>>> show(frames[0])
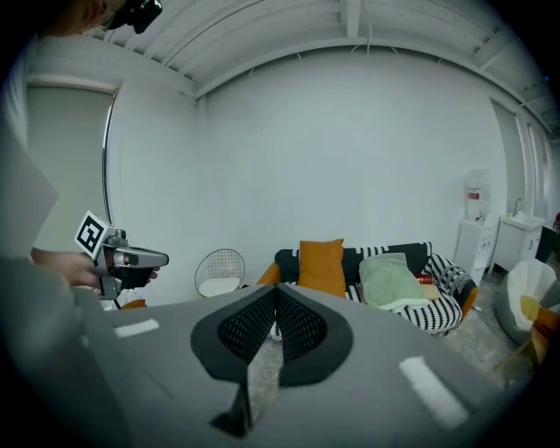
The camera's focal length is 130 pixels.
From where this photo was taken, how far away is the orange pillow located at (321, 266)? 1.22 metres.
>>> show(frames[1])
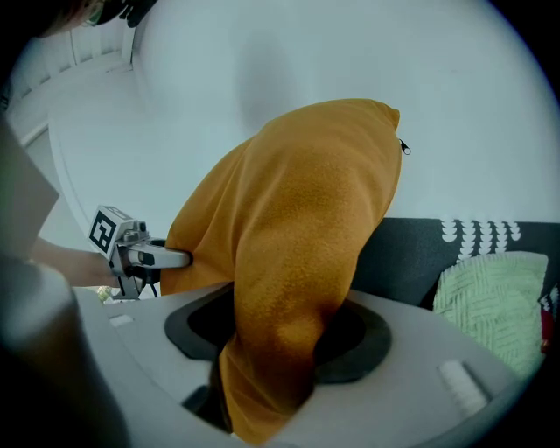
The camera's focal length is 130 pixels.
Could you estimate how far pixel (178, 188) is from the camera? 1.18 metres.
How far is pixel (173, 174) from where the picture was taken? 1.07 metres.
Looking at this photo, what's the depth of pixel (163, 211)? 1.11 metres.
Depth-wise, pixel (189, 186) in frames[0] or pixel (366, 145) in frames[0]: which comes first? Pixel (366, 145) in frames[0].
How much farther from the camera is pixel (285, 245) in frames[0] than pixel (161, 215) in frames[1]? 0.52 metres.
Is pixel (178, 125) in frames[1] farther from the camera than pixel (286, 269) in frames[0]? No.
